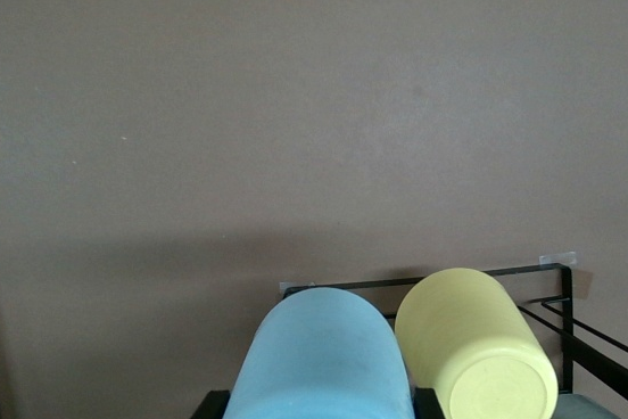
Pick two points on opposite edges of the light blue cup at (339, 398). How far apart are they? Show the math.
Real size ≈ 5.1 cm
Edge pixels: (231, 398), (410, 398)
Size in the image = 410 - 231 = 179 px
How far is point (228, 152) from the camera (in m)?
0.332
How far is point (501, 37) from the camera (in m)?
0.332
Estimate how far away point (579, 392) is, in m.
0.377
